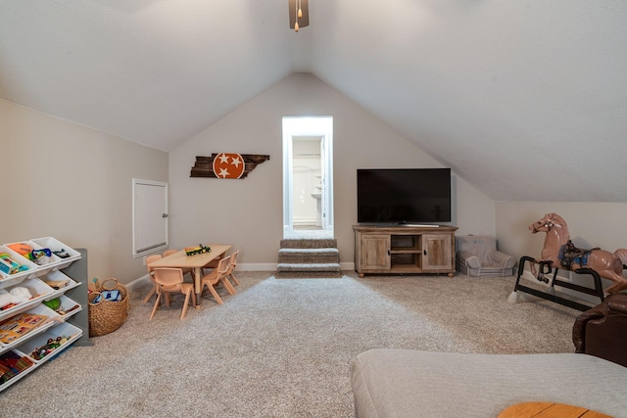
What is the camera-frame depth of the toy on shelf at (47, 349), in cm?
188.4
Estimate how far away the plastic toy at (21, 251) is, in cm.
186.3
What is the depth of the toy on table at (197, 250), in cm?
327.0
